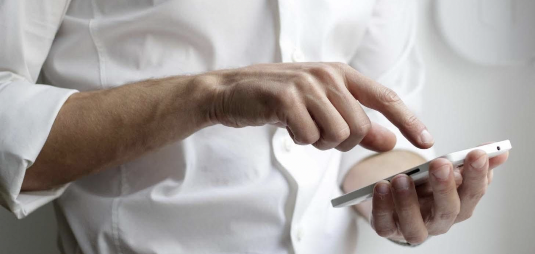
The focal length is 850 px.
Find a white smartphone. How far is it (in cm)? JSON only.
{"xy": [420, 172], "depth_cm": 61.1}
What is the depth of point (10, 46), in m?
0.643
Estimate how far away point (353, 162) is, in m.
0.832
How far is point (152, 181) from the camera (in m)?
0.712
